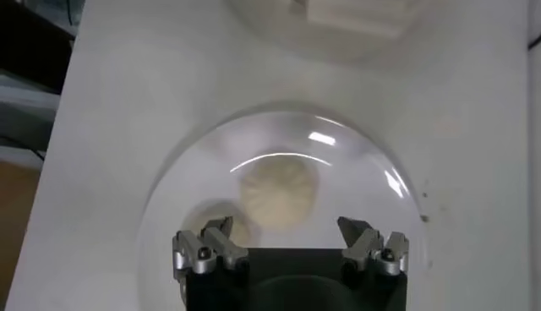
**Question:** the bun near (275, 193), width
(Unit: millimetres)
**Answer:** 85 millimetres.

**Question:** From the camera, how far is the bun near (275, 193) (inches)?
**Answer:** 12.1 inches.

